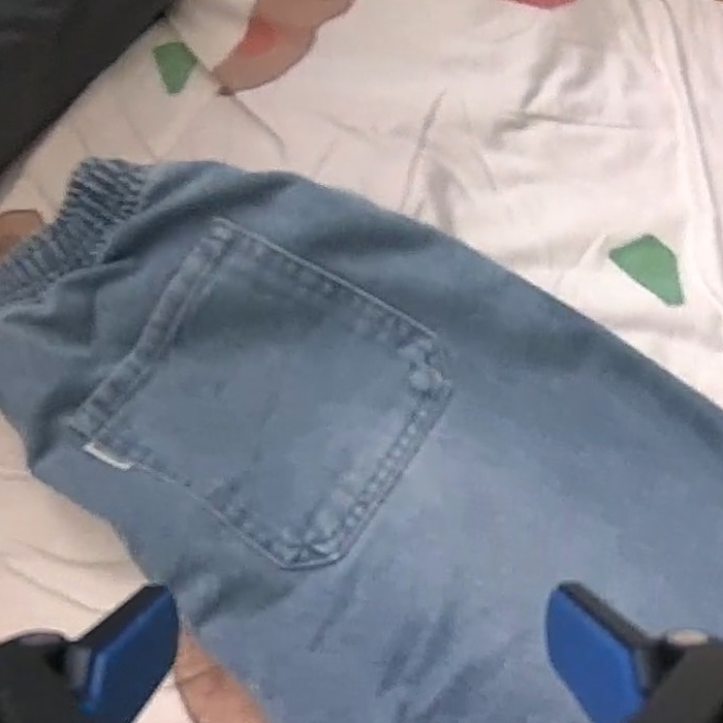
Q: How broad is the back pocket?
(1) 8.8 cm
(2) 24.1 cm
(3) 39.8 cm
(4) 14.6 cm
A: 4
Q: How far from the camera would you say the back pocket is?
(1) 37.6 cm
(2) 71.5 cm
(3) 19.8 cm
A: 1
Q: What depth does the camera see the jeans at?
(1) 22.8 cm
(2) 61.3 cm
(3) 37.4 cm
(4) 13.9 cm
A: 3
